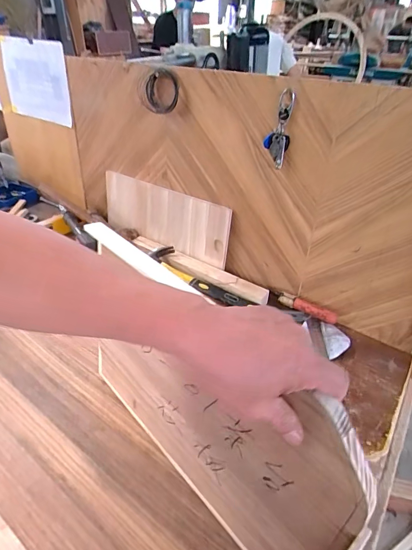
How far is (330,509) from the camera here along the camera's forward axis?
30.5 centimetres

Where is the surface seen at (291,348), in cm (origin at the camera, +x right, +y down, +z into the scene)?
(6.5, 5.6, 26.8)

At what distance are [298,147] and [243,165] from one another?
5.04 inches

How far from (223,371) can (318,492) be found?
15.3cm

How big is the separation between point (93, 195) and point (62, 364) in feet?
2.10

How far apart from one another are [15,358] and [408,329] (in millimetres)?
777

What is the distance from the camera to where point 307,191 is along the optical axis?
0.73 meters

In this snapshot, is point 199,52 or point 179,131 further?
point 199,52

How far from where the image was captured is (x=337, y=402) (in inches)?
11.37

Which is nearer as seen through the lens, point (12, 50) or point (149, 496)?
point (149, 496)

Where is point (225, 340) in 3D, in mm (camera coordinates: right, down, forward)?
(14, 50, 269)

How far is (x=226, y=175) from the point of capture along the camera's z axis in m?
0.82

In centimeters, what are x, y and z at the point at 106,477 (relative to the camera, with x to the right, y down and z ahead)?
(-14.1, 28.7, 50.2)

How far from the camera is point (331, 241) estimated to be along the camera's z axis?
74.5cm

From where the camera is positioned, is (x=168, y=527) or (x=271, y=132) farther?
(x=271, y=132)

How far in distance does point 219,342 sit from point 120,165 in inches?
34.39

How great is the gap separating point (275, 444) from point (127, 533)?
264 millimetres

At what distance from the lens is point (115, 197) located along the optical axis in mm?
1071

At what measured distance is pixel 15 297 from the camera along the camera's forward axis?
275 mm

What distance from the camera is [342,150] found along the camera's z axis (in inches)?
25.99

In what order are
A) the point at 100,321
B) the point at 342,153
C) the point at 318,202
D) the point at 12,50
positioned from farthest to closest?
the point at 12,50 → the point at 318,202 → the point at 342,153 → the point at 100,321

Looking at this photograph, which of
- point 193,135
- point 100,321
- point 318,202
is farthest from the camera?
point 193,135

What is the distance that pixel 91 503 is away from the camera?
0.48 metres
